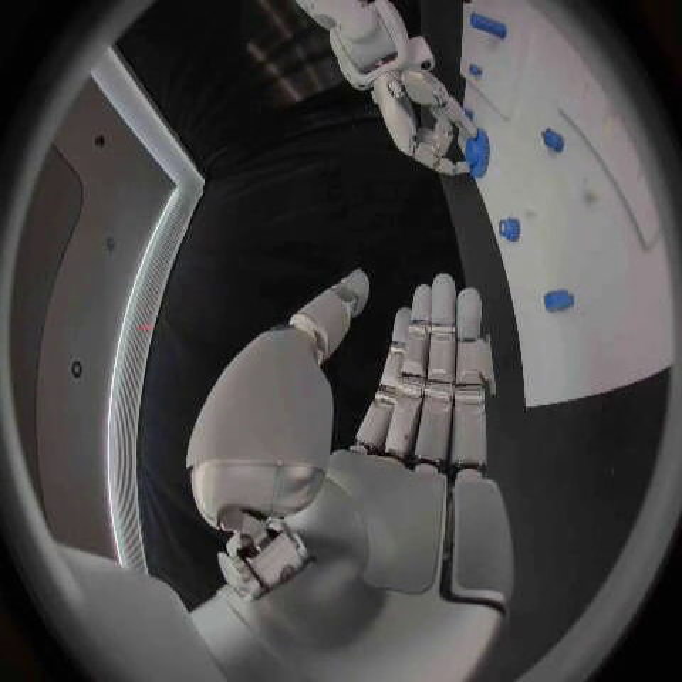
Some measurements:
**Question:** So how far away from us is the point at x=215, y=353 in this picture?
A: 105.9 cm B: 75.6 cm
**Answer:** B

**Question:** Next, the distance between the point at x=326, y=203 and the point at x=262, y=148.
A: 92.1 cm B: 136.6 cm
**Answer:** A

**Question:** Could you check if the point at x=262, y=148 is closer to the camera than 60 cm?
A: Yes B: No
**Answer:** B

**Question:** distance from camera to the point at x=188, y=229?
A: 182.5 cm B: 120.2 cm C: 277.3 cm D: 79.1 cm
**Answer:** B

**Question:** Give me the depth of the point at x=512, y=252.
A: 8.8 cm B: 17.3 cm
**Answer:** B

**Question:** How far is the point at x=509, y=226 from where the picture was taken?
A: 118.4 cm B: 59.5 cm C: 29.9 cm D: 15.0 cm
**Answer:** D

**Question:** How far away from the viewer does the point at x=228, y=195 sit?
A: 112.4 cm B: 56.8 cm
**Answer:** A

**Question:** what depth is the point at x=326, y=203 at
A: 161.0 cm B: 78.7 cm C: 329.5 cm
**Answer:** B

